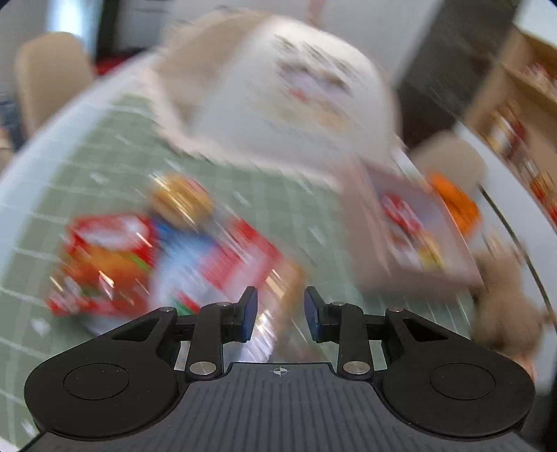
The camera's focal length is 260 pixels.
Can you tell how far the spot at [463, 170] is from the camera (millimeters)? I'd say 1026 mm.
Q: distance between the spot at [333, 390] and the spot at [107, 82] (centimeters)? Close to 68.0 cm.
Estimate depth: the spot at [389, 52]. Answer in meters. That's 1.532 m.
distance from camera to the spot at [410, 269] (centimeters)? It's roughly 26.1 cm from the lens.
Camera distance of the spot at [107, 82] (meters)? The camera is 0.435 m from the spot at [107, 82].
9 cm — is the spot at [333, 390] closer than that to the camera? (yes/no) Yes
